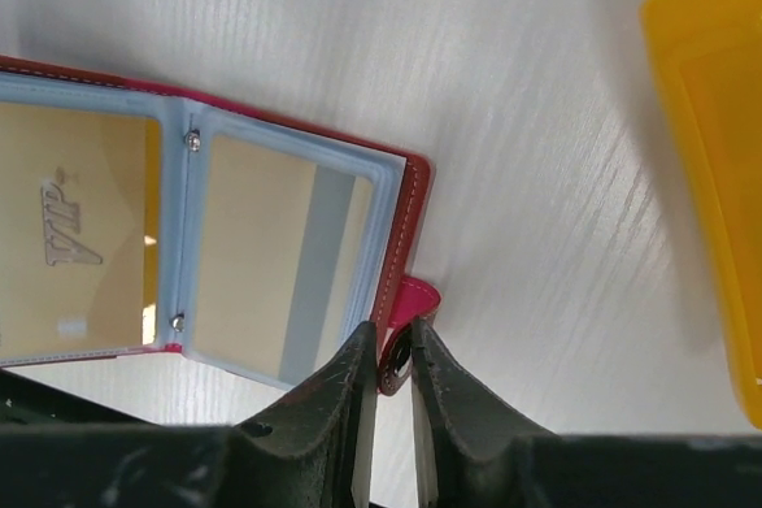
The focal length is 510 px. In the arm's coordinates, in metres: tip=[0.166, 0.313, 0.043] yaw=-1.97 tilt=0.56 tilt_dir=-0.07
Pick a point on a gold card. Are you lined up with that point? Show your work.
Gold card: at (74, 211)
Going straight down, the gripper lands at: (411, 293)
Error right in the picture: about -0.093 m
Error up in the picture: about 0.032 m
Picture right, in the arm's axes = (cos(yaw), sin(yaw)) = (cos(-1.97), sin(-1.97)) = (-0.389, -0.921)
Picture up, in the arm's axes = (-sin(yaw), cos(yaw)) = (0.921, -0.389)
Move = error right * picture right + error up * picture up = -0.093 * (-0.389, -0.921) + 0.032 * (0.921, -0.389) = (0.066, 0.073) m
New position = tip + move = (0.166, 0.313) + (0.066, 0.073) = (0.232, 0.386) m
Length of the move = sqrt(0.066^2 + 0.073^2) = 0.098 m
Lined up (within 0.02 m)? 0.098 >= 0.02, so no
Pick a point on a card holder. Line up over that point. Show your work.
Card holder: at (201, 230)
Going straight down, the gripper lands at: (411, 293)
Error right in the picture: about -0.069 m
Error up in the picture: about 0.021 m
Picture right, in the arm's axes = (cos(yaw), sin(yaw)) = (cos(-1.97), sin(-1.97)) = (-0.389, -0.921)
Picture up, in the arm's axes = (-sin(yaw), cos(yaw)) = (0.921, -0.389)
Move = error right * picture right + error up * picture up = -0.069 * (-0.389, -0.921) + 0.021 * (0.921, -0.389) = (0.046, 0.055) m
New position = tip + move = (0.166, 0.313) + (0.046, 0.055) = (0.212, 0.368) m
Length of the move = sqrt(0.046^2 + 0.055^2) = 0.072 m
Already lined up (within 0.02 m)? 0.072 >= 0.02, so no
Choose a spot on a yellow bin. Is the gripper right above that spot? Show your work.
Yellow bin: at (735, 35)
Going straight down, the gripper lands at: (411, 293)
Error right in the picture: about 0.071 m
Error up in the picture: about 0.079 m
Picture right, in the arm's axes = (cos(yaw), sin(yaw)) = (cos(-1.97), sin(-1.97)) = (-0.389, -0.921)
Picture up, in the arm's axes = (-sin(yaw), cos(yaw)) = (0.921, -0.389)
Move = error right * picture right + error up * picture up = 0.071 * (-0.389, -0.921) + 0.079 * (0.921, -0.389) = (0.045, -0.096) m
New position = tip + move = (0.166, 0.313) + (0.045, -0.096) = (0.211, 0.217) m
Length of the move = sqrt(0.045^2 + (-0.096)^2) = 0.106 m
Lined up (within 0.02 m)? 0.106 >= 0.02, so no
